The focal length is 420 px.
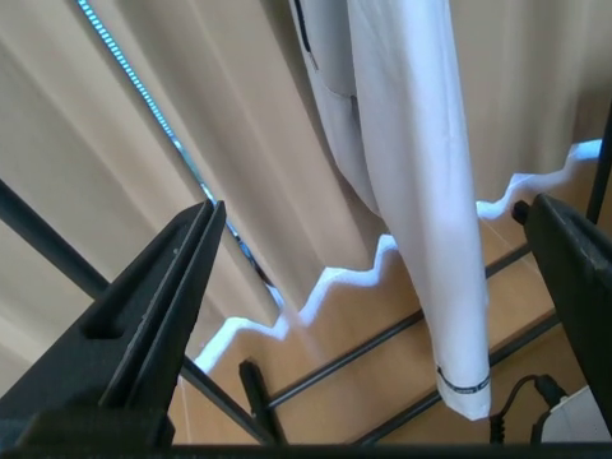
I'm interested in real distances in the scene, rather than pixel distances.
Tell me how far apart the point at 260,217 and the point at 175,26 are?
1.071 ft

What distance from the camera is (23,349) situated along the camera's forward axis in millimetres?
810

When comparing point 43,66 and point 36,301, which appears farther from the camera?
point 36,301

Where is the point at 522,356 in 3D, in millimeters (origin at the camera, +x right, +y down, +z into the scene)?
(402, 236, 741)

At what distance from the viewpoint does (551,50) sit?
0.717 metres

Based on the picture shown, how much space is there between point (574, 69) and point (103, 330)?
0.913 metres

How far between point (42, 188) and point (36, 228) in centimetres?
28.3

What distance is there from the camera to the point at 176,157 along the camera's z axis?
24.43 inches

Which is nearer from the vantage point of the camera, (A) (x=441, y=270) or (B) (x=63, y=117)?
(A) (x=441, y=270)

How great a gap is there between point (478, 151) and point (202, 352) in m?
0.730

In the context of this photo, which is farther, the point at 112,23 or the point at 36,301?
the point at 36,301

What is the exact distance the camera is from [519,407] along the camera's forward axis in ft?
2.271

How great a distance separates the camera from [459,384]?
1.362ft

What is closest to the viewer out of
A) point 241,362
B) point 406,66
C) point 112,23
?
point 406,66

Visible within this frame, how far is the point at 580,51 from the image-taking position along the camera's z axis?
727 millimetres

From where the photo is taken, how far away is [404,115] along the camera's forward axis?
222mm

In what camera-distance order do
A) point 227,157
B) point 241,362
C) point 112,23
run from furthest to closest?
point 241,362, point 227,157, point 112,23

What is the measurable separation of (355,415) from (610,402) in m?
0.722

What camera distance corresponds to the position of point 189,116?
58.6 cm

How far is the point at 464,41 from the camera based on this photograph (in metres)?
0.681

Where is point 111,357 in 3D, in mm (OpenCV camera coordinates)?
(-44, 29, 99)

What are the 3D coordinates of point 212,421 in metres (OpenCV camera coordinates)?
(-0.185, 0.382, 0.849)

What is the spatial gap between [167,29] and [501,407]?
2.560ft
